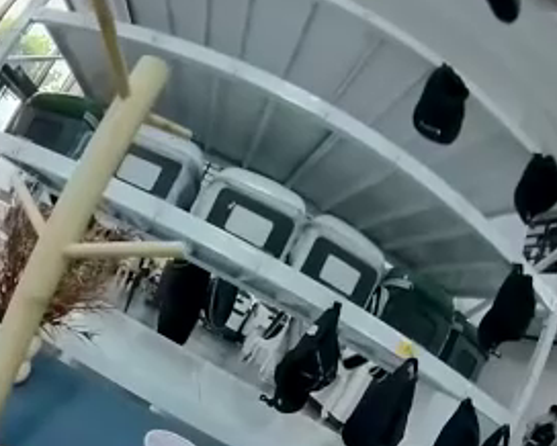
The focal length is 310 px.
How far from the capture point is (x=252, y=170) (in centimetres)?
136.1

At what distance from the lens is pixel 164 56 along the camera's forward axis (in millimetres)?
800

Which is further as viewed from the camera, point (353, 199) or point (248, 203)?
point (353, 199)

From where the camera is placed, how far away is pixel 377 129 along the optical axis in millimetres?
1444

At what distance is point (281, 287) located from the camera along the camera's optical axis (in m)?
0.722

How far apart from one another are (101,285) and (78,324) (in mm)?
478

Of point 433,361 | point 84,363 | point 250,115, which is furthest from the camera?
point 250,115

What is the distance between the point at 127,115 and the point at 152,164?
744 mm

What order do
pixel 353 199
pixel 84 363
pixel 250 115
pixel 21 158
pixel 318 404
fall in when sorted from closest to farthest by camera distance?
pixel 84 363 → pixel 21 158 → pixel 250 115 → pixel 353 199 → pixel 318 404

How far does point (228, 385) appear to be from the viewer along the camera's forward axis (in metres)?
0.966

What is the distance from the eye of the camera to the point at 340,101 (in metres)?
1.387

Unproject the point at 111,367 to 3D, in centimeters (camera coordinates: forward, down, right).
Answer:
(56.7, 31.8, -36.2)

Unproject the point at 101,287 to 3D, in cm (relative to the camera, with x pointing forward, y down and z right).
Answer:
(33.2, 7.3, -21.4)

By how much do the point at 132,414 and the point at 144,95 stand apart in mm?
451

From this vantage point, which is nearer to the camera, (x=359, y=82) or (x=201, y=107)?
(x=201, y=107)

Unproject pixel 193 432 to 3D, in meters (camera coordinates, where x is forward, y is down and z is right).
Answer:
(0.448, 0.366, -0.128)

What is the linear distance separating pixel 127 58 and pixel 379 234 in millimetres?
1114

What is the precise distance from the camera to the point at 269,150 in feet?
3.815

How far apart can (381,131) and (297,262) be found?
83.7 cm

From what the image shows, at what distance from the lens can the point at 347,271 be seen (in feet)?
3.114

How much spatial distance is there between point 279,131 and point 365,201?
390 mm

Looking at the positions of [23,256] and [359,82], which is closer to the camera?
[23,256]

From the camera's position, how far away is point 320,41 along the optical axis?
1.146 meters
